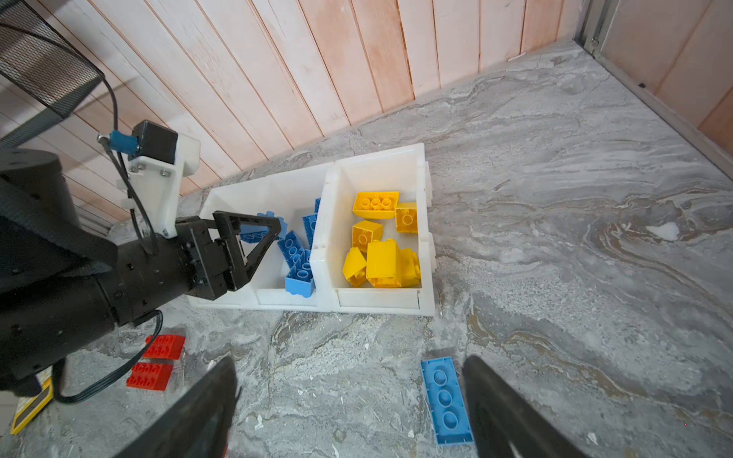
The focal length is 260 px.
Would it be false to say the blue lego at pixel (451, 425) is to the left of the red lego at pixel (166, 347) from the camera's view?
Options: yes | no
yes
Viewing this photo the right way up, on which side of the red lego at pixel (166, 347) does the blue lego at pixel (451, 425) appear: left or right?
Options: right | left
right
